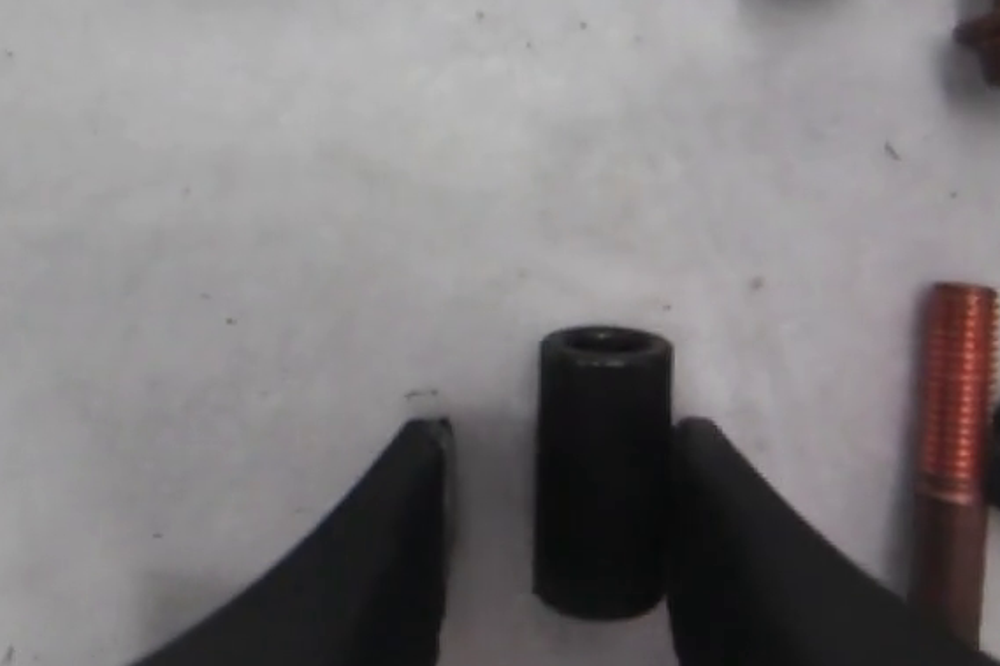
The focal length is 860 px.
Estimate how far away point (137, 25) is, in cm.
11.3
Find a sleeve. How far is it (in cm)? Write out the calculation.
Location: (600, 540)
Edges: (598, 619), (607, 328)
Apparent size = √((607 - 598)² + (619 - 328)²) = 291 px
True size ≈ 3.7 cm
Depth = focal length × true size / apparent size = 860 × 3.7 / 291 = 10.9 cm
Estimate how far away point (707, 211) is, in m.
0.128
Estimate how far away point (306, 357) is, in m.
0.123
